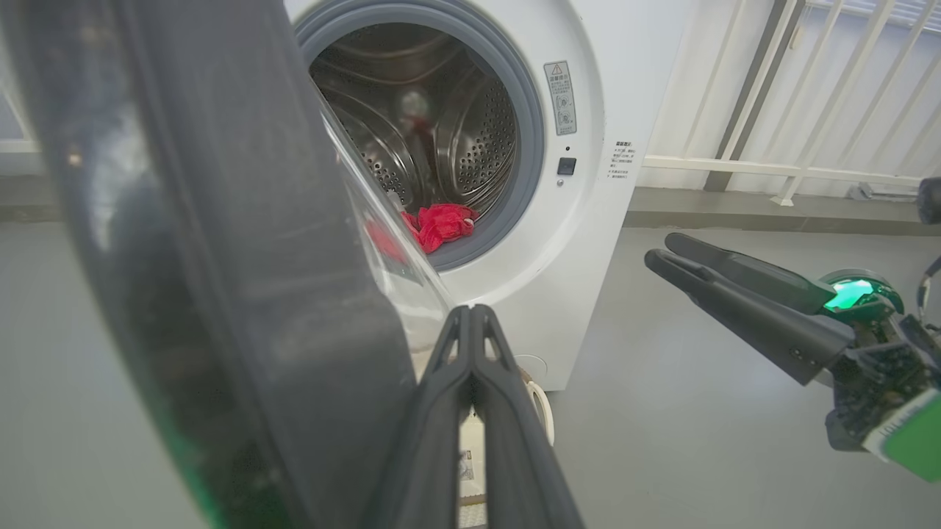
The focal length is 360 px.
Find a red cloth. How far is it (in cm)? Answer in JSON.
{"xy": [442, 225], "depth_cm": 51.3}
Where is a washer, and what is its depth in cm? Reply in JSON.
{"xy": [544, 149], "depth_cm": 43.2}
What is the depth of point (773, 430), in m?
0.633
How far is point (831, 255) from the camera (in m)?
1.227
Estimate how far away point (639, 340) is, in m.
0.814
